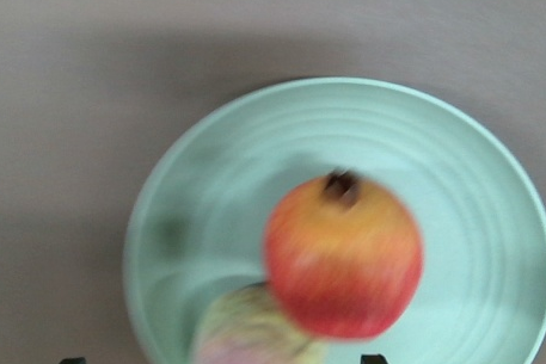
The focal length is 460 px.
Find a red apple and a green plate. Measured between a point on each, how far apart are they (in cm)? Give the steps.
Red apple: pixel (343, 241), depth ≈ 19.6 cm
Green plate: pixel (468, 337), depth ≈ 26.6 cm
Difference in the image plane ≈ 10.6 cm
Depth difference = 26.6 - 19.6 = 7.0 cm
Distance = √(difference in the image plane² + depth difference²) = √(10.6² + 7.0²) = 12.7 cm
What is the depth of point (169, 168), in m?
0.26
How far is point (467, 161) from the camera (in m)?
0.24
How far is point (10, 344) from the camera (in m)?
0.32
